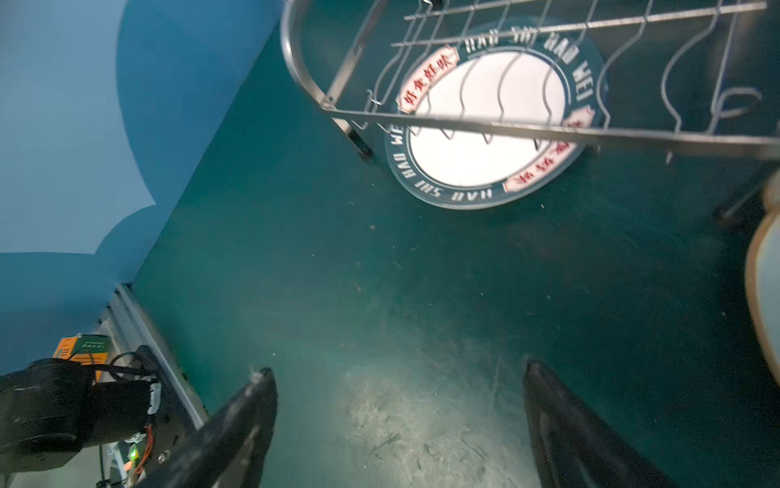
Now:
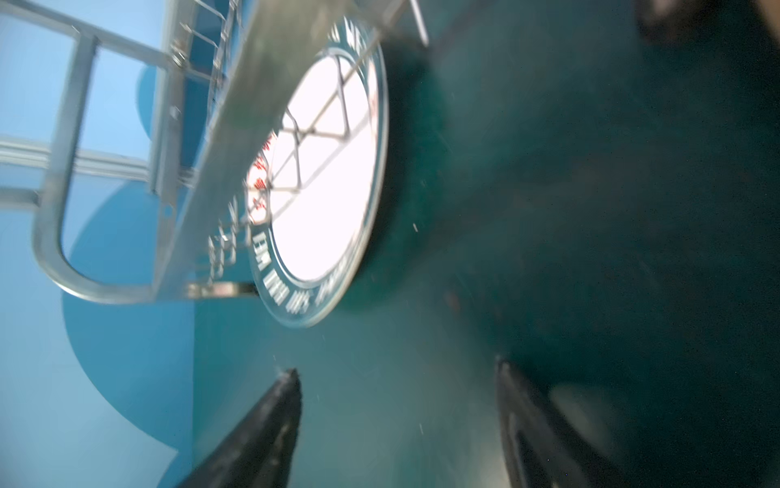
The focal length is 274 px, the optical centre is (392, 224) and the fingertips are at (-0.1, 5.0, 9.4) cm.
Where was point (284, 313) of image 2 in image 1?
[412, 186]
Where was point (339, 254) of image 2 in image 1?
[481, 182]
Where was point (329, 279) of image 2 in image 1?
[467, 193]
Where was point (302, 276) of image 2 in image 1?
[433, 175]
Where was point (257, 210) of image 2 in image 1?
[406, 102]
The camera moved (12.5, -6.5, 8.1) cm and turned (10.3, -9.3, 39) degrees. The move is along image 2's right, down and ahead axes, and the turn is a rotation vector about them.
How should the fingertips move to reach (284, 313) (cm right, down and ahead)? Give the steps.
Same point in image 1: (412, 186)
Lens distortion: small
Without the rotation = (412, 186) rotated by (-10.3, 9.3, -39) degrees = (441, 213)
Parallax in x = 441 − 284 = 157 px
Pixels from centre = 441 − 392 = 49 px
Depth = (focal length × move right − pixels from centre × move ahead) ÷ parallax = (274 × 12.5 − 49 × 8.1) ÷ 157 = (3425 − 396.9) ÷ 157 = 3028.1 ÷ 157 = 19.3 cm
Right of the camera ≈ -7.6 cm
Down from the camera ≈ 5.9 cm
Offset = (right, down, depth) − fingertips = (-7.6, 5.9, 19.3) − (-0.1, 5.0, 9.4) = (-7.5, 0.9, 9.9) cm
Is that point where the fingertips would close? no
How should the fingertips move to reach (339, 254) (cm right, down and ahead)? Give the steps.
Same point in image 1: (481, 182)
Lens distortion: small
Without the rotation = (481, 182) rotated by (-10.3, 9.3, -39) degrees = (494, 164)
Parallax in x = 494 − 339 = 155 px
Pixels from centre = 494 − 392 = 102 px
Depth = (focal length × move right − pixels from centre × move ahead) ÷ parallax = (274 × 12.5 − 102 × 8.1) ÷ 155 = (3425 − 826.2) ÷ 155 = 2598.8 ÷ 155 = 16.8 cm
Right of the camera = (x − centre x) × depth ÷ focal length = (339 − 392) × 16.8 ÷ 274 = -3.2 cm
Down from the camera = (y − centre y) × depth ÷ focal length = (254 − 224) × 16.8 ÷ 274 = 1.8 cm
Offset = (right, down, depth) − fingertips = (-3.2, 1.8, 16.8) − (-0.1, 5.0, 9.4) = (-3.1, -3.2, 7.4) cm
Is that point where the fingertips would close? no
